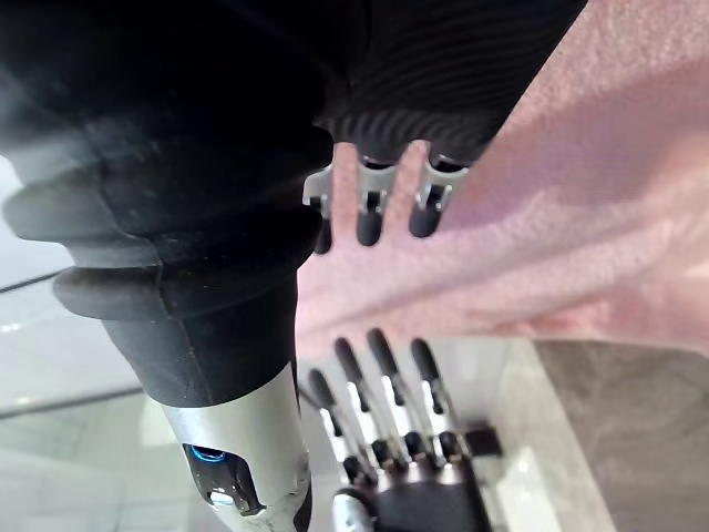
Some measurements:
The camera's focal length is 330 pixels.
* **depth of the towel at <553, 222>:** 24.8 centimeters
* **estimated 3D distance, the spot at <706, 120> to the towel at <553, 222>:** 9.4 centimeters
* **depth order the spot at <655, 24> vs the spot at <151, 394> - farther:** the spot at <655, 24>
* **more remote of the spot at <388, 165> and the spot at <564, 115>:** the spot at <564, 115>
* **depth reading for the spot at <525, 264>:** 27.8 centimeters
